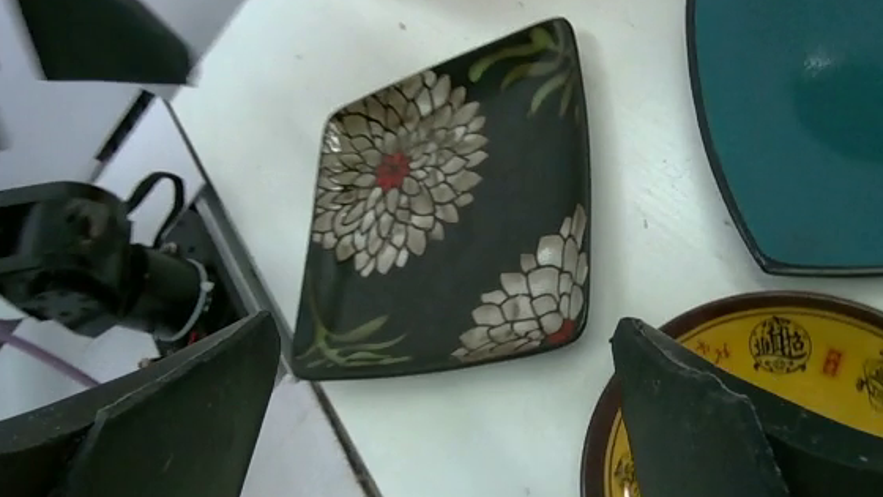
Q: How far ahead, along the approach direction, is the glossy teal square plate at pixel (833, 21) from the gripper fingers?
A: 16.9 centimeters more.
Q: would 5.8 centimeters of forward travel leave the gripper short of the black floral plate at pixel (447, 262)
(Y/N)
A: Y.
